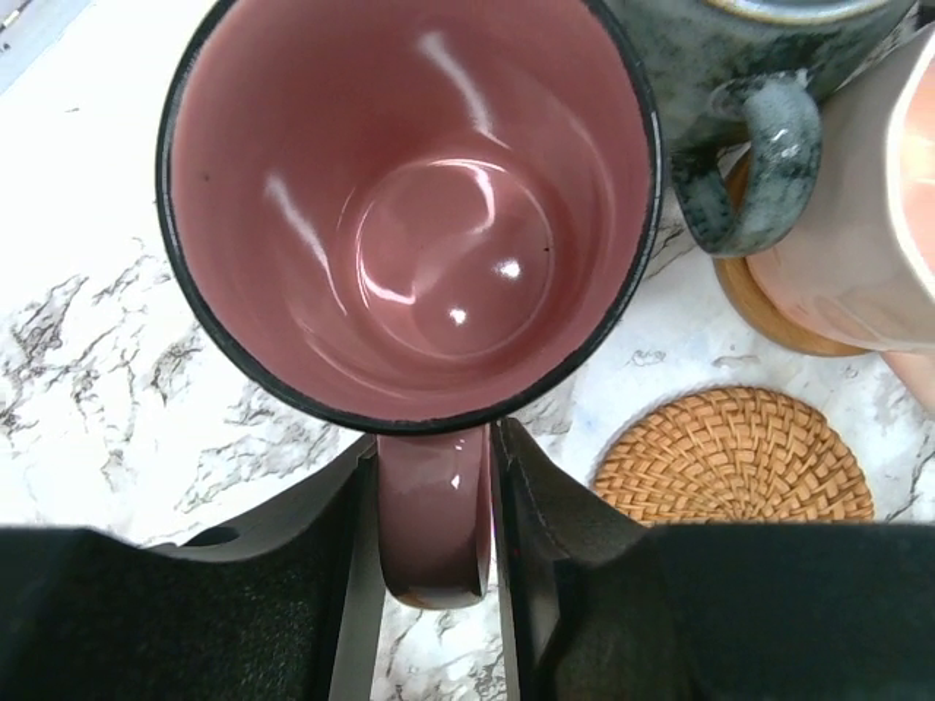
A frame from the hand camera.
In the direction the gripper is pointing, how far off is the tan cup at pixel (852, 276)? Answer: 2.5cm.
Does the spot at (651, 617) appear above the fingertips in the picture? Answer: No.
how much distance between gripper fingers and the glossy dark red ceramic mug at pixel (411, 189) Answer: 6.0cm.
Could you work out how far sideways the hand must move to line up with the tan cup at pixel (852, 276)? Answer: Right by 10.3cm.
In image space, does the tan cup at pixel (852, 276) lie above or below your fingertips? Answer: Above.
